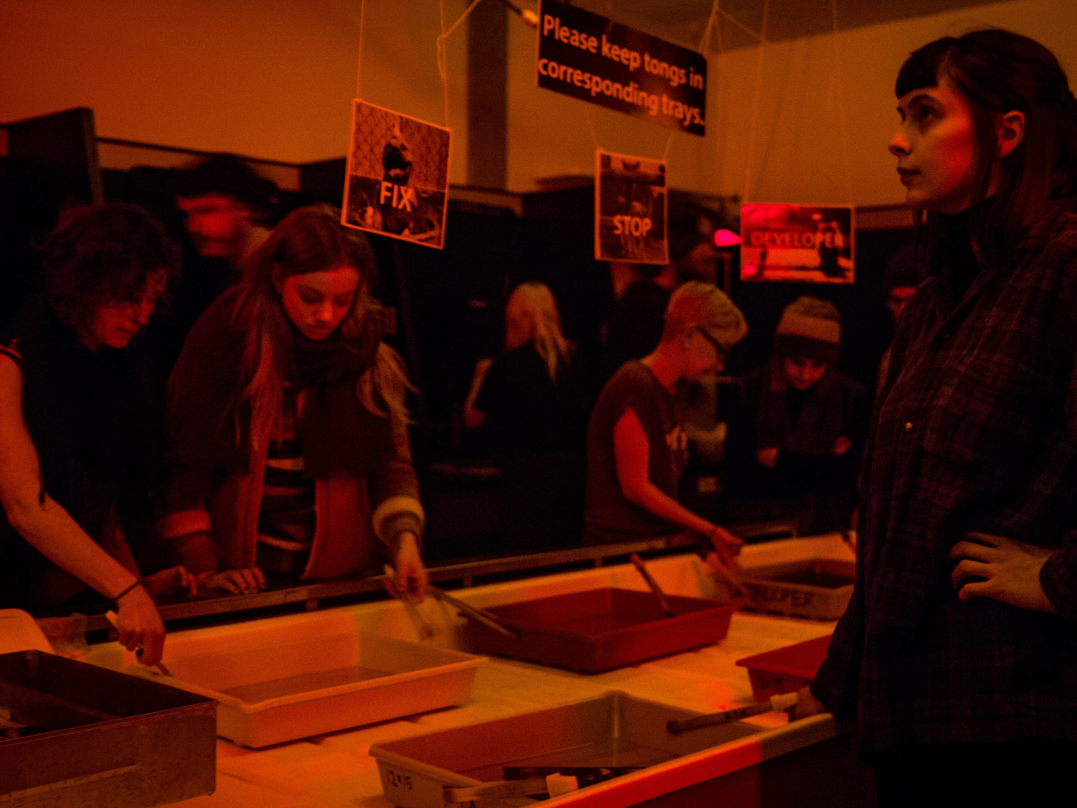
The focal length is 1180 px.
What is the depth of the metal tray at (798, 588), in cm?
256.4
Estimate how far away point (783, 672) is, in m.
1.82
